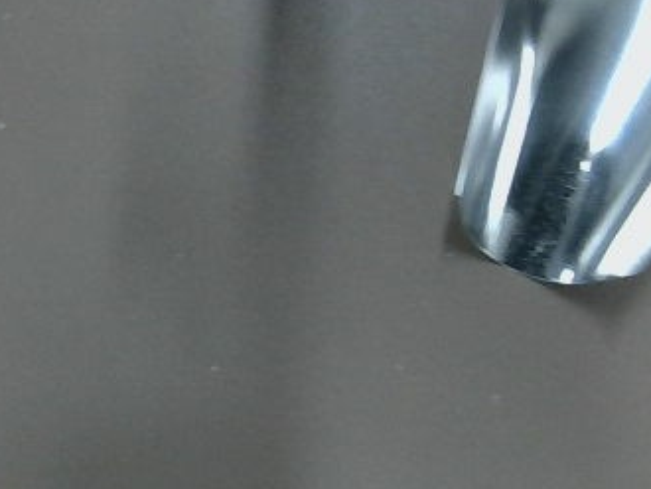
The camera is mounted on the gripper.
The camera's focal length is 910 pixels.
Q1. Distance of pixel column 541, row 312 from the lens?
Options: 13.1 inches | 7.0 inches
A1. 13.1 inches

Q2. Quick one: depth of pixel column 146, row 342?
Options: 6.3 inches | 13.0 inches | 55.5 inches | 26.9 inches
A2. 13.0 inches

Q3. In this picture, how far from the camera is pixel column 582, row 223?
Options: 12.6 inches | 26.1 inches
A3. 12.6 inches

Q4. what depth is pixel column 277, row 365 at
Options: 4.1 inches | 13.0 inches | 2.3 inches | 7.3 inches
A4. 13.0 inches

